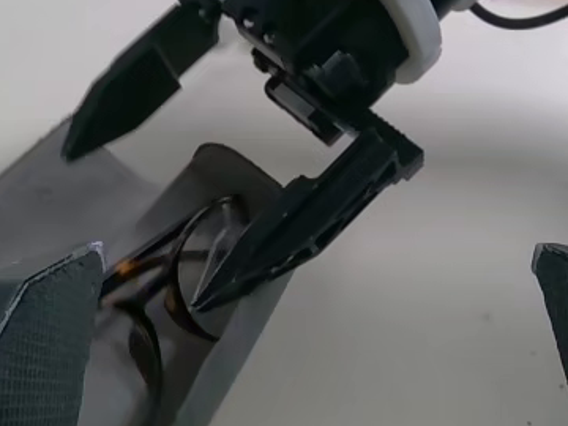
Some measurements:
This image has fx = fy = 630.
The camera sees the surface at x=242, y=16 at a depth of 216 millimetres.
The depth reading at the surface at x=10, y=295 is 72 millimetres.
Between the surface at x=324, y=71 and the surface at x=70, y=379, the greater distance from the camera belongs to the surface at x=324, y=71.
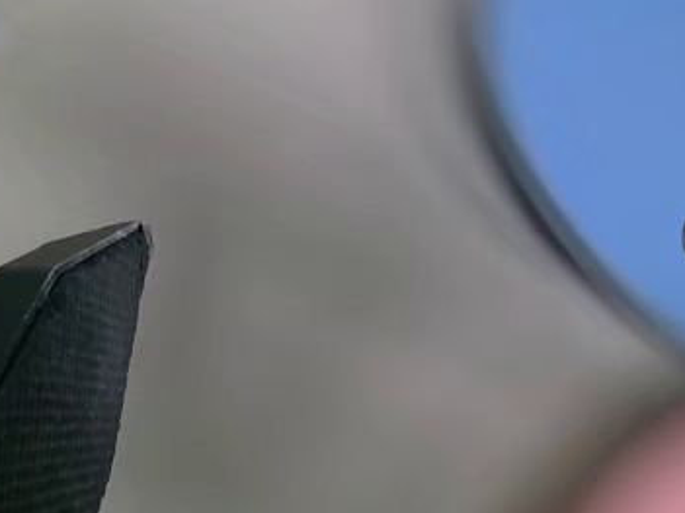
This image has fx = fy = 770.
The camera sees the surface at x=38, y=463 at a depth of 70 millimetres.
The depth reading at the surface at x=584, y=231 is 216 millimetres.
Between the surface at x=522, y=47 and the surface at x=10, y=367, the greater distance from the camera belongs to the surface at x=522, y=47.
